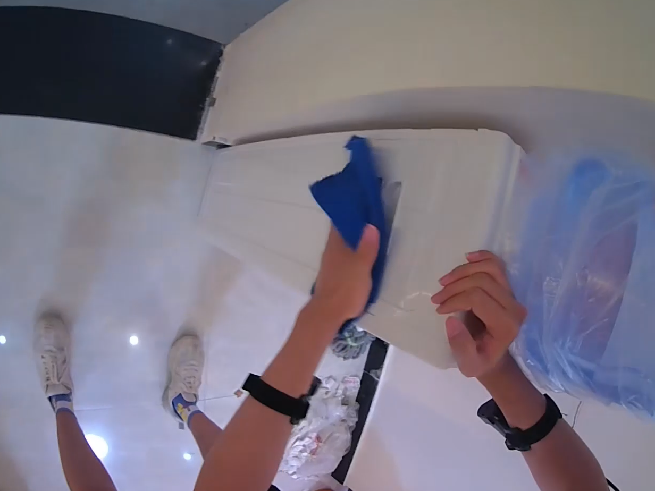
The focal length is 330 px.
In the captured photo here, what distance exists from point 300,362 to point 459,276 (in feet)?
0.589

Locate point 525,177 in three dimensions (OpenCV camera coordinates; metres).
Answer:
(0.192, -0.071, 0.273)

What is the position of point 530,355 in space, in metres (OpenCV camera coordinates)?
(0.190, 0.099, 0.249)

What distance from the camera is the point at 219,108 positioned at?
28.83 inches

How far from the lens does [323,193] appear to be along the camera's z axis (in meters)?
0.359

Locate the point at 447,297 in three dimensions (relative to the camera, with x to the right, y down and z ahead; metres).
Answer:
(0.107, 0.044, 0.272)

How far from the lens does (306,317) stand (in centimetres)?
34.9

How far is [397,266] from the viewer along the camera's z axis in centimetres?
34.0

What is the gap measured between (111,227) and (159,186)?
171mm

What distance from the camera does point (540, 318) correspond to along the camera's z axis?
22.6 centimetres

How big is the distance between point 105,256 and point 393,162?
77.8cm

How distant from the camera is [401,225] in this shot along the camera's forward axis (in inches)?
13.59

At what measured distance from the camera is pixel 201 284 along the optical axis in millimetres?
869

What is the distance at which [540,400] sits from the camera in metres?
0.268

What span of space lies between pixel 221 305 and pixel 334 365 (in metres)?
0.609

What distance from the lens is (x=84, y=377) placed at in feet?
2.459

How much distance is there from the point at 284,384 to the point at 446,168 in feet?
0.925
